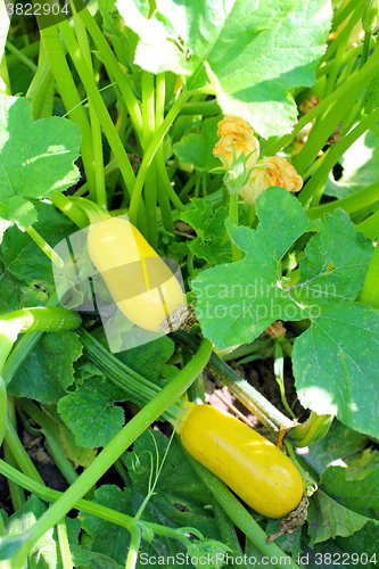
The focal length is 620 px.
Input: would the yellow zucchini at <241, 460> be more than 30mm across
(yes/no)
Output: yes
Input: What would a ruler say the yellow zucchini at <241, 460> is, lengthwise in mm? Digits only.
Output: 169
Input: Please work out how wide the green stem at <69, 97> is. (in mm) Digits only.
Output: 19
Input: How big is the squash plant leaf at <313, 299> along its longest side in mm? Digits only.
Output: 253
